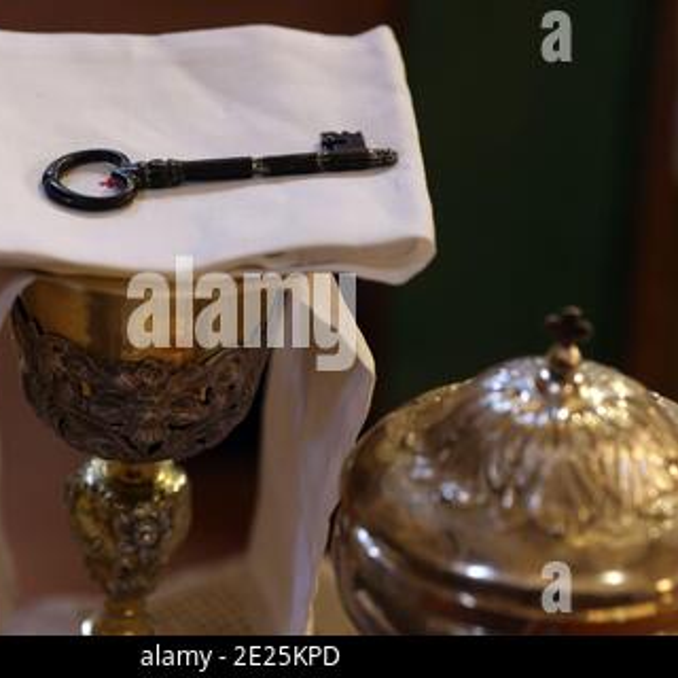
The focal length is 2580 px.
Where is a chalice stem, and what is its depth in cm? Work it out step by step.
Position in the image: (128, 534)
Edge pixels: (119, 634), (132, 465)
Size in the image = √((132 - 119)² + (634 - 465)²) = 169 px
Physical size ≈ 6.3 cm
Depth = focal length · physical size / size in the image = 2580 · 6.3 / 169 = 96.2 cm
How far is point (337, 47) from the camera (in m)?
0.962
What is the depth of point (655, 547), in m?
0.755
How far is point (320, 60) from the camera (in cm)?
95.3
